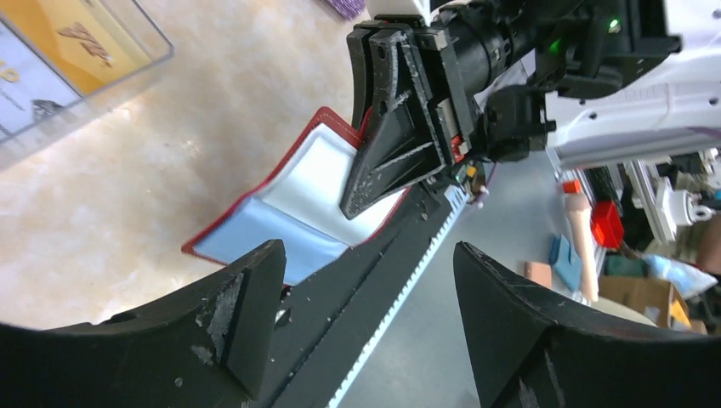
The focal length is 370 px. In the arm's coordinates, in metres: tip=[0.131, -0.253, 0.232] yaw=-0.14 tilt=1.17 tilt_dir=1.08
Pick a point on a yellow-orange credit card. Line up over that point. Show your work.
Yellow-orange credit card: pixel (70, 29)
Where the gripper would land: (207, 259)
Gap right in the picture ~ -0.113 m
Gap up in the picture ~ 0.155 m
Picture right, in the arm's axes = (cos(yaw), sin(yaw)) = (cos(-0.14), sin(-0.14)) = (0.990, -0.140)
Picture up, in the arm's axes = (-sin(yaw), cos(yaw)) = (0.140, 0.990)
Move = gap right * picture right + gap up * picture up = -0.113 * (0.990, -0.140) + 0.155 * (0.140, 0.990) = (-0.090, 0.169) m
New position = tip + move = (0.131, -0.253) + (-0.090, 0.169) = (0.041, -0.084) m
Distance to move = sqrt((-0.090)**2 + 0.169**2) = 0.191 m
Lined up before moving (within 0.02 m)? 0.191 >= 0.02, so no
